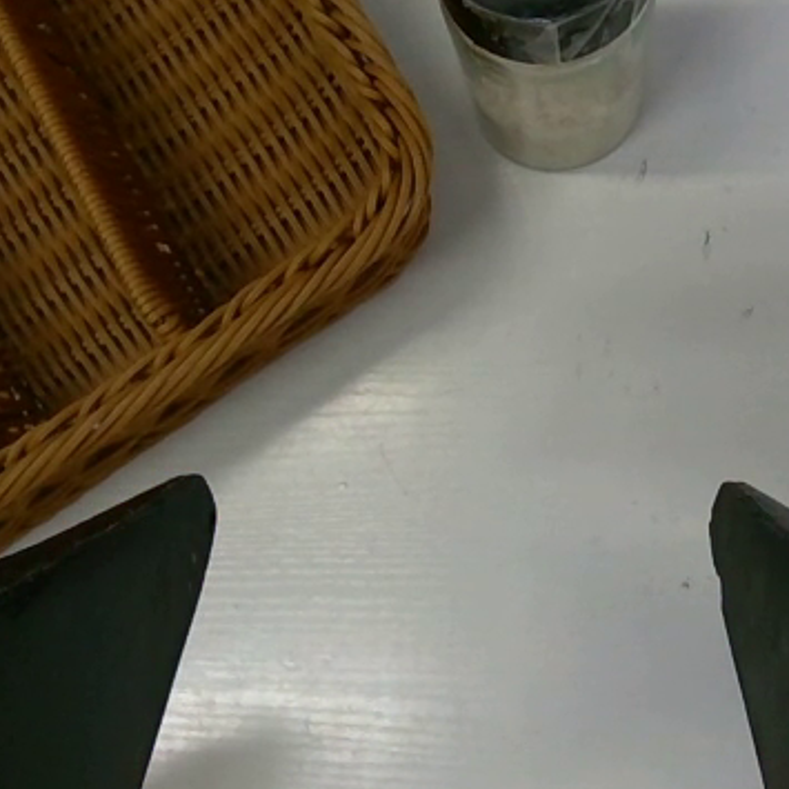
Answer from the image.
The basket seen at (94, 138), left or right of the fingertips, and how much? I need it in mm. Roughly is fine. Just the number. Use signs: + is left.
136
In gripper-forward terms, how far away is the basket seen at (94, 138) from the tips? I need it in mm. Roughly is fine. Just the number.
183
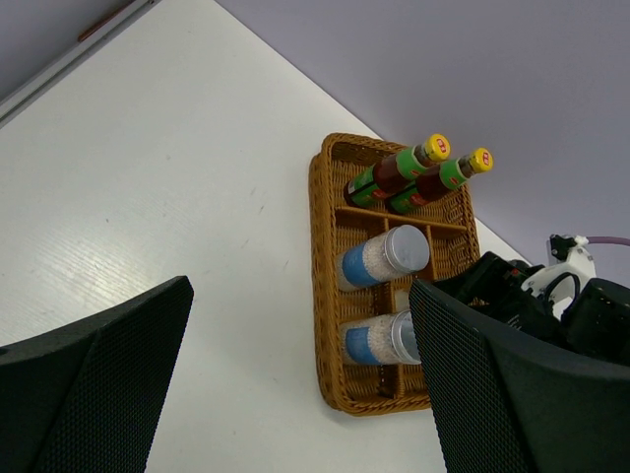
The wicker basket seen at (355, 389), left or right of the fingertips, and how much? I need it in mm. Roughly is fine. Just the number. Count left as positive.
-63
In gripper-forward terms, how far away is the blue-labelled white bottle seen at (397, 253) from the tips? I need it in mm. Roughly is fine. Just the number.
188
